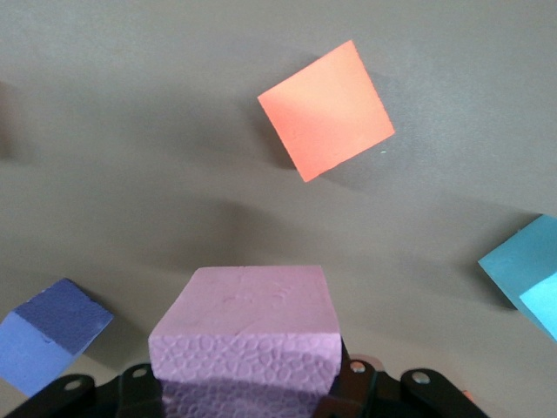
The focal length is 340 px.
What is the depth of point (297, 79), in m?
0.19
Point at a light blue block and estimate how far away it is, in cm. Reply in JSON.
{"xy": [530, 271], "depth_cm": 22.3}
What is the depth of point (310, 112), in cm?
19.7
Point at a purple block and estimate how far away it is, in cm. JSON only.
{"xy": [47, 335], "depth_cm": 25.6}
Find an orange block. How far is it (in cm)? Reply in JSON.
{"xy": [326, 109], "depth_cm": 19.6}
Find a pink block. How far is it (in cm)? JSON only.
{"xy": [247, 335], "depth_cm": 10.8}
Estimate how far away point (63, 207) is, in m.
0.29
